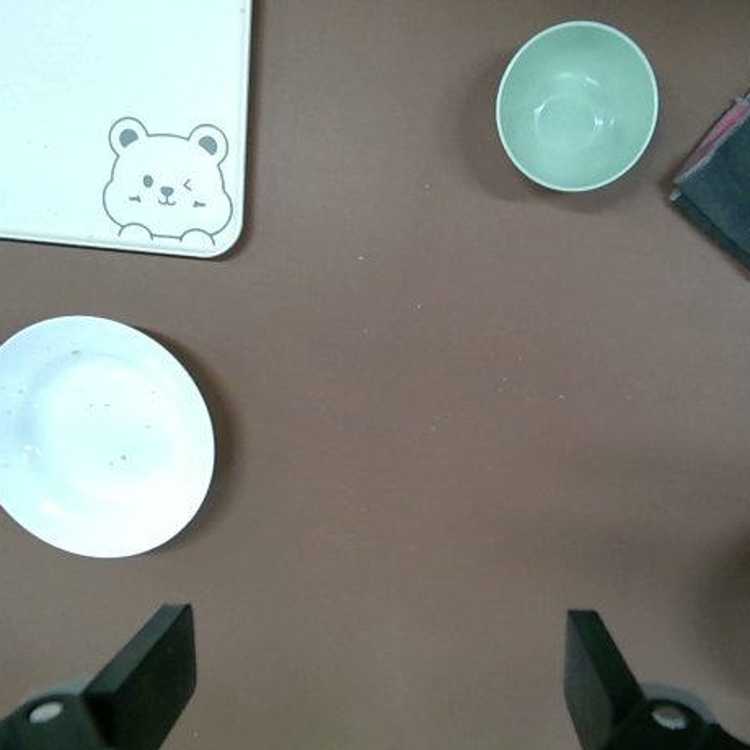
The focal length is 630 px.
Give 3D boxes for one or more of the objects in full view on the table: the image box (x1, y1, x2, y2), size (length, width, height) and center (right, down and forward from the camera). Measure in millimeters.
- green bowl: [496, 21, 659, 192], [119, 114, 50], [156, -207, 493] mm

